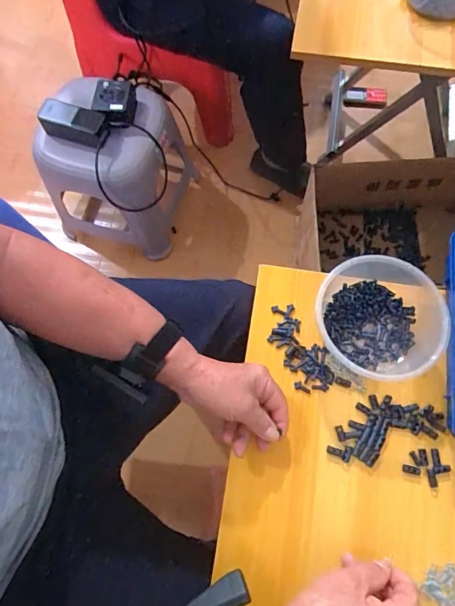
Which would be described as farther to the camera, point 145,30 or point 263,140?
point 263,140

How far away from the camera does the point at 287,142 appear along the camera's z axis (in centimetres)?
105.5

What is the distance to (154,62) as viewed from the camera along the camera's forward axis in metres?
1.012

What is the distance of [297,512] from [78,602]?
254mm

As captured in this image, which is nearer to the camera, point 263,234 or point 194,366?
point 194,366

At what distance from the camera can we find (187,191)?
1210 mm

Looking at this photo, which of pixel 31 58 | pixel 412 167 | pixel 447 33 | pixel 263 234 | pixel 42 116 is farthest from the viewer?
pixel 31 58

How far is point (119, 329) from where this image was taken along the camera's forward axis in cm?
39.8

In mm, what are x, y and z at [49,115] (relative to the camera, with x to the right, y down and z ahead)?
(-368, -387, 861)

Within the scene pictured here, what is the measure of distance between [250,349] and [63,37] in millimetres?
1410

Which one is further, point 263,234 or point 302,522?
point 263,234

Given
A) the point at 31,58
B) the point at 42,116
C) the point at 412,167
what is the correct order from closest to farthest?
1. the point at 42,116
2. the point at 412,167
3. the point at 31,58

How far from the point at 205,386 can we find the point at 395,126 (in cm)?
108.9

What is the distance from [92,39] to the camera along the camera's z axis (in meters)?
1.024

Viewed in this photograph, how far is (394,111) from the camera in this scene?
3.374ft

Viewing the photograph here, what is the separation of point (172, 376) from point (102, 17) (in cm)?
93.2

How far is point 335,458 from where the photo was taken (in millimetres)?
472

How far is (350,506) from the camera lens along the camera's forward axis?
45.8 cm

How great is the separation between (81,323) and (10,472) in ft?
0.443

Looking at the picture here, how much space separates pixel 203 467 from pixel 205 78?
0.913 meters

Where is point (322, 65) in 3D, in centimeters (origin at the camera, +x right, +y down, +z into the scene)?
(28.2, -70.6, 123.8)

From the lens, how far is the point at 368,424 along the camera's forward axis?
0.481 meters

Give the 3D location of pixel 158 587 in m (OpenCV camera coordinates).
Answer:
(-0.077, 0.318, 0.466)
